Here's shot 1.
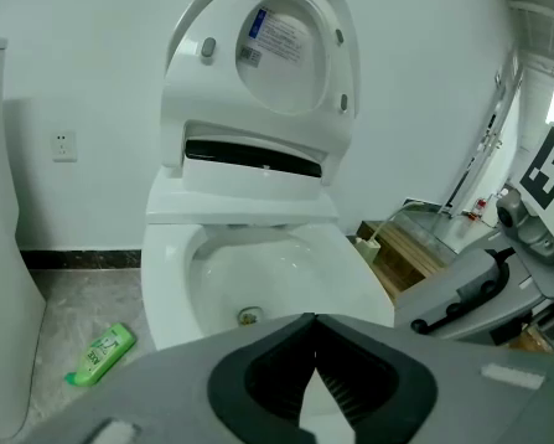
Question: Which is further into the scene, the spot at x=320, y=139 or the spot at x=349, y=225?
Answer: the spot at x=349, y=225

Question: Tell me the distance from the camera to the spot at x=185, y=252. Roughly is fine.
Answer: 27 centimetres

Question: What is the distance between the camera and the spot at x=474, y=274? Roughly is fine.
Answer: 8 centimetres

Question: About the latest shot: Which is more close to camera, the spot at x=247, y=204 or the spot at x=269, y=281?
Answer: the spot at x=247, y=204

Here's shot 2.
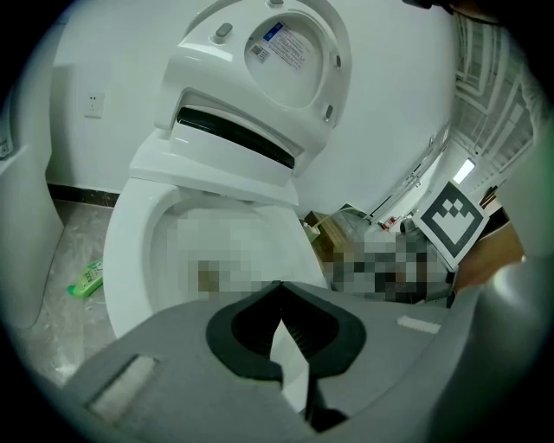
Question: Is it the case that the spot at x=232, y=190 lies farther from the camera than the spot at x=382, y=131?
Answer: nope

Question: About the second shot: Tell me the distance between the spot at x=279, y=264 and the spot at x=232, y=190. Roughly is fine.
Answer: 22 centimetres

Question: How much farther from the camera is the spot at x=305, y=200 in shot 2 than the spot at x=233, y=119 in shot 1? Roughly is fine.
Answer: 60 centimetres

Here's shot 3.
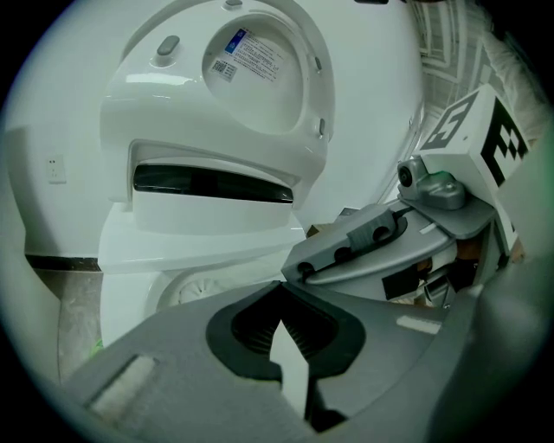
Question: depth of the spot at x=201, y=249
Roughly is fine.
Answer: 18 centimetres

